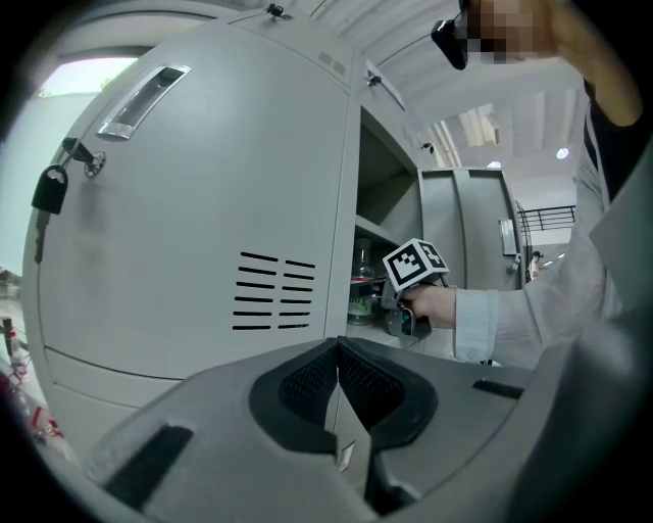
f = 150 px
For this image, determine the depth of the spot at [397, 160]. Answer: 0.354 metres.
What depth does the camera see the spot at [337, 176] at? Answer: 0.168 metres.
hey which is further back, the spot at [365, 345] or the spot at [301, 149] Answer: The spot at [301, 149].
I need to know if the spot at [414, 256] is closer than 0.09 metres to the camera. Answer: No.
